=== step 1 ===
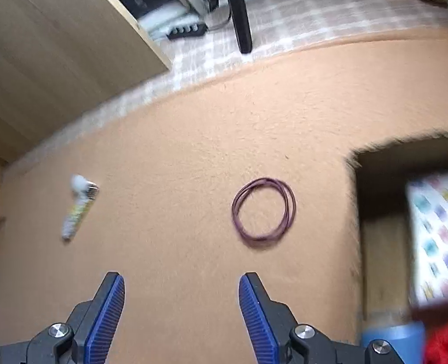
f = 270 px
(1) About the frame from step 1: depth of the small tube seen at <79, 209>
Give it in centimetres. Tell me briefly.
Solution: Maybe 33.3 cm.
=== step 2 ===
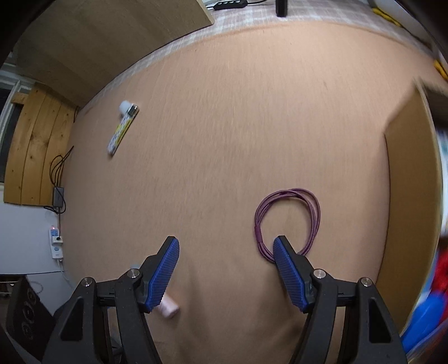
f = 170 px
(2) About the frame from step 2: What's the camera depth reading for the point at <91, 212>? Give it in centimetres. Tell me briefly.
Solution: Somewhere near 26.6 cm.
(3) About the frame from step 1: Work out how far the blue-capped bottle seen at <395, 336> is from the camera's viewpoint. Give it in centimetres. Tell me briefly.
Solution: Approximately 11.3 cm.
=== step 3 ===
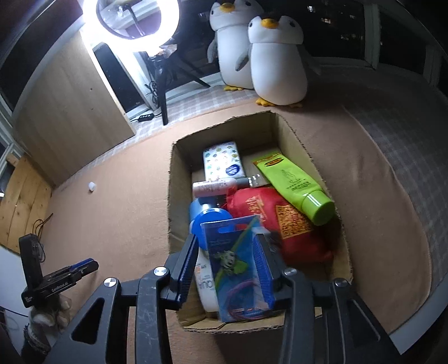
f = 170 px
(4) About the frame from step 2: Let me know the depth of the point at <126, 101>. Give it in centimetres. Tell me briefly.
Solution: Roughly 22.9 cm from the viewpoint.
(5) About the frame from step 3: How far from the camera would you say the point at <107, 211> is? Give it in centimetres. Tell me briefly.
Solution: Depth: 33.6 cm.
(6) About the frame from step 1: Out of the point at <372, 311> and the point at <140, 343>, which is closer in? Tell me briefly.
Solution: The point at <372, 311> is the nearer one.
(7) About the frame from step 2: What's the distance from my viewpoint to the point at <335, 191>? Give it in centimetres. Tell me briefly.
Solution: The point at <335, 191> sits about 11.3 cm away.
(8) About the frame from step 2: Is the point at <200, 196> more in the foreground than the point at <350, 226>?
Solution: no
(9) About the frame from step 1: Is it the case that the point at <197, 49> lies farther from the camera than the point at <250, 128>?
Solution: yes
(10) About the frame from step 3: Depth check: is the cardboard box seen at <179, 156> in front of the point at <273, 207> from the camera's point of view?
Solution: no
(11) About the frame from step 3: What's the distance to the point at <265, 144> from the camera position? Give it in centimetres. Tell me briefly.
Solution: The point at <265, 144> sits about 28.9 cm away.
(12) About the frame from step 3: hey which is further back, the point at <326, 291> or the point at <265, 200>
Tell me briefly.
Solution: It would be the point at <265, 200>.
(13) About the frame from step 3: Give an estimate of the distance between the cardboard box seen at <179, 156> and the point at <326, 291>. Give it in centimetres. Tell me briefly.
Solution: Straight line: 26.6 cm.
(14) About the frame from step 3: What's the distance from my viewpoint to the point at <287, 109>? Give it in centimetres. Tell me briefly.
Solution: It's 33.4 cm away.
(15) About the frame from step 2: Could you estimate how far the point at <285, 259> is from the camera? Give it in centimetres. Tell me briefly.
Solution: 9.0 cm from the camera.
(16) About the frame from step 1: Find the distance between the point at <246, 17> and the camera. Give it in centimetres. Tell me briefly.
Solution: It's about 28.7 cm away.
